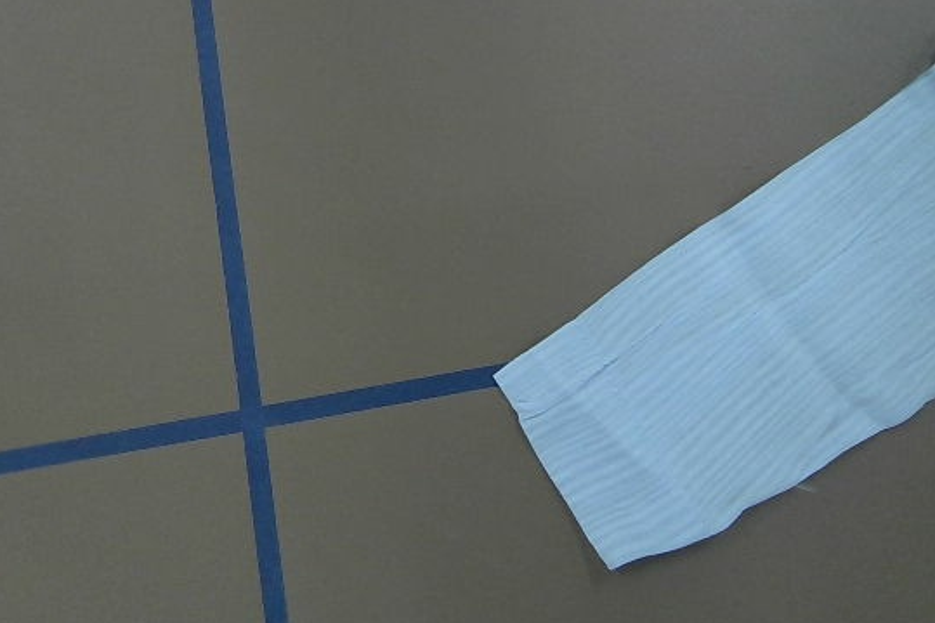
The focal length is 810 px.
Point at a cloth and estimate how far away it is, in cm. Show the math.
Location: (790, 332)
Edge pixels: (740, 203), (906, 419)
Span in the image = sqrt((906 - 740)**2 + (419 - 203)**2) = 272 px
True span ~ 12.7 cm
Depth = focal length * true span / span in the image = 810 * 12.7 / 272 = 37.8 cm
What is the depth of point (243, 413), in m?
0.373
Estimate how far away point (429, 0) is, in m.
0.420
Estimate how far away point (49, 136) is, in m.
0.397
